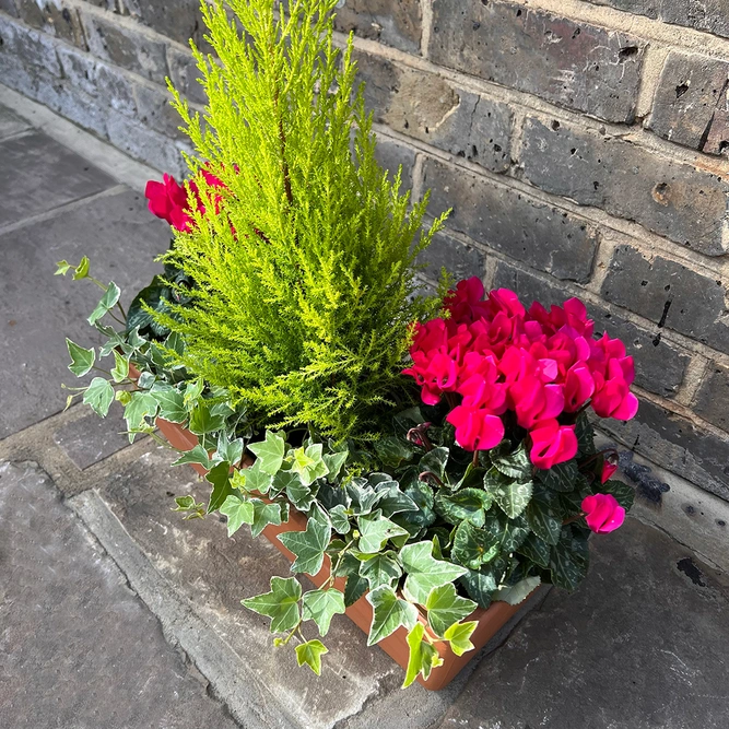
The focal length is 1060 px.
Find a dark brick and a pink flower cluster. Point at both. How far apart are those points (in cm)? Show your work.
Dark brick: at (636, 340), depth: about 105.2 cm
Pink flower cluster: at (519, 369), depth: about 82.0 cm
Offset across the image: about 15.3 cm
Depth offset = 105.2 - 82.0 = 23.2 cm
Straight-line distance = sqrt(offset across the image^2 + depth offset^2) = sqrt(15.3^2 + 23.2^2) = 27.8 cm
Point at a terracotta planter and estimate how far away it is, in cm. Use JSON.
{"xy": [361, 606], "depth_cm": 93.4}
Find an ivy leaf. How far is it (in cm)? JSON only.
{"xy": [420, 656], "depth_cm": 80.5}
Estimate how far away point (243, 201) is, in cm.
88.2
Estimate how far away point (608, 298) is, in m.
1.06
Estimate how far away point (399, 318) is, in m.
0.94
